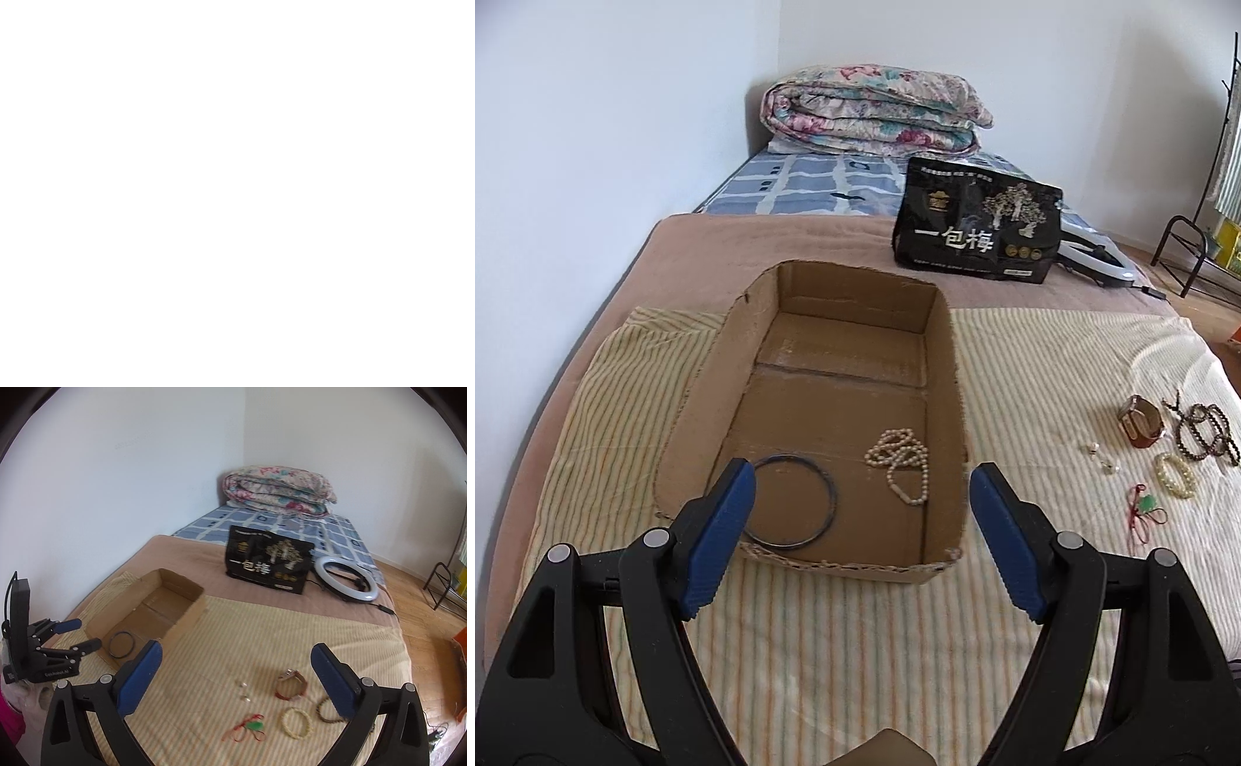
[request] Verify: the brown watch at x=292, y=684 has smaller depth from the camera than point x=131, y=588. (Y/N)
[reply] Y
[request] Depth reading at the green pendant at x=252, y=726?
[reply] around 23.0 centimetres
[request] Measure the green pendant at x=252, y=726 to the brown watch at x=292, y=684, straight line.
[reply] around 10.9 centimetres
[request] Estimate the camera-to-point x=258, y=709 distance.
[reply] around 25.7 centimetres
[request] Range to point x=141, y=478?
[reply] around 51.6 centimetres
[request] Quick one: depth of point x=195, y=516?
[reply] around 96.9 centimetres
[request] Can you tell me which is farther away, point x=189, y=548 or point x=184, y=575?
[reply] point x=189, y=548
